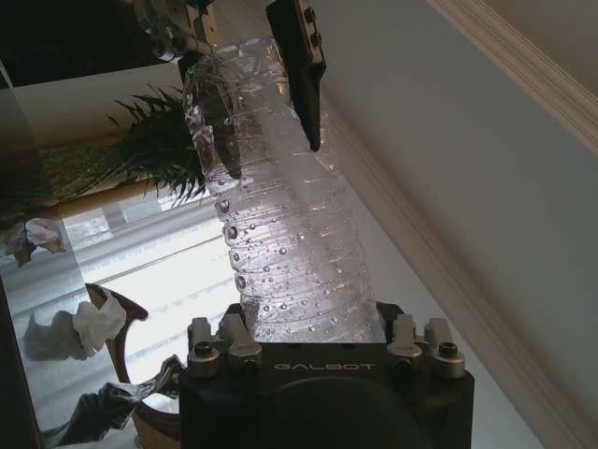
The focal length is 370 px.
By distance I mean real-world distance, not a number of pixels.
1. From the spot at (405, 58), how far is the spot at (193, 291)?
~200 cm.
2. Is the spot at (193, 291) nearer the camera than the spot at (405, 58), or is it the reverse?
The spot at (405, 58).
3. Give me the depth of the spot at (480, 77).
~158 cm.
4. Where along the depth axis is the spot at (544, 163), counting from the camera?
~148 cm.
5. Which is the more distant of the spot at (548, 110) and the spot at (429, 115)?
The spot at (429, 115).
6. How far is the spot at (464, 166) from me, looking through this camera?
~180 cm.
